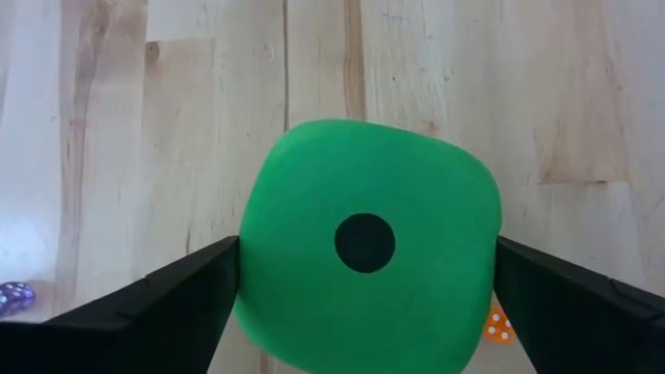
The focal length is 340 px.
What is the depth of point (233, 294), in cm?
9.9
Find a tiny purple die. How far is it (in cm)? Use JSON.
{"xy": [17, 294], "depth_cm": 17.5}
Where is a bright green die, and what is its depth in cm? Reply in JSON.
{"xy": [372, 218], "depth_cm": 9.6}
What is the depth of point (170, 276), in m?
0.07
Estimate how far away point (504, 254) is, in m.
0.10
